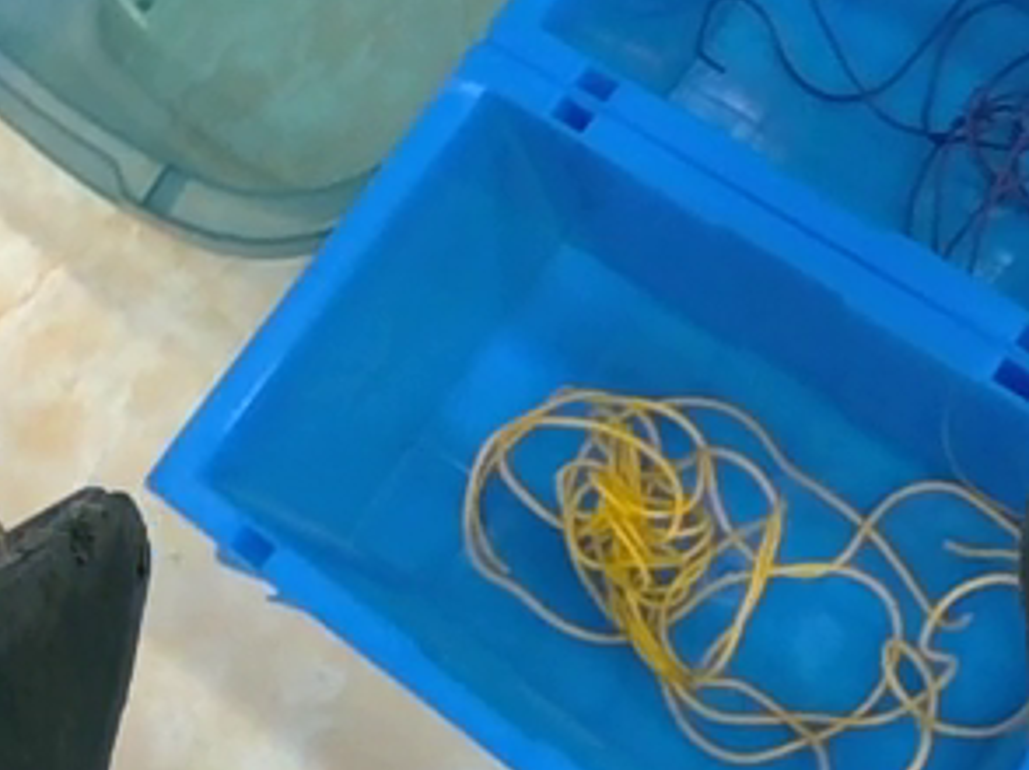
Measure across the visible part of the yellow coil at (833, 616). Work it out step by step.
Actual size ≈ 16.6 cm
Endpoints: (562, 393), (981, 737)
Apparent size = sqrt((981 - 562)^2 + (737 - 393)^2) = 542 px
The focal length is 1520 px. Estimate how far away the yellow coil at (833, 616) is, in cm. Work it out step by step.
Depth = focal length * actual size / apparent size = 1520 * 16.6 / 542 = 46.6 cm
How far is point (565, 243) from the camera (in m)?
0.508
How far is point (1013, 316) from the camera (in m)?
0.370
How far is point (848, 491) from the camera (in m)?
0.469
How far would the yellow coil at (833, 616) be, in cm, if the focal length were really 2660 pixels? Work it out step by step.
Depth = focal length * actual size / apparent size = 2660 * 16.6 / 542 = 81.5 cm
